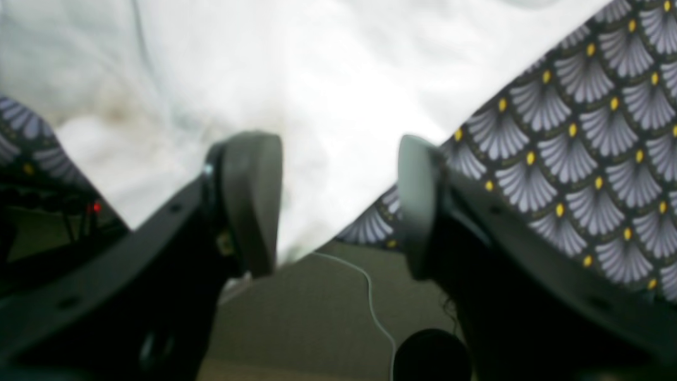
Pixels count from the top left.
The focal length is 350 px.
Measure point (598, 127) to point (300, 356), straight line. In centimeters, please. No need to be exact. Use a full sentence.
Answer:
Point (300, 356) lies at a distance from point (598, 127) of about 90 cm.
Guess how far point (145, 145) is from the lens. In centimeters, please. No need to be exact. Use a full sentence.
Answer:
Seen from the camera, point (145, 145) lies at a depth of 13 cm.
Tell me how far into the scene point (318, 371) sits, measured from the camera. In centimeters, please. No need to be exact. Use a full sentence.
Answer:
The estimated depth of point (318, 371) from the camera is 92 cm.
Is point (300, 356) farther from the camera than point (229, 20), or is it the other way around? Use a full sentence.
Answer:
Seen from the camera, of point (300, 356) and point (229, 20) the further one is point (300, 356).
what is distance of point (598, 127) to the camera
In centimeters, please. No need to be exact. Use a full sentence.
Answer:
In camera coordinates, point (598, 127) has a depth of 17 cm.
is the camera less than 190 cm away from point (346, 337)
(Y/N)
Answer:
Y
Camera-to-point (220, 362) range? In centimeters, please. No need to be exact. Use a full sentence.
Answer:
The depth of point (220, 362) is 88 cm.
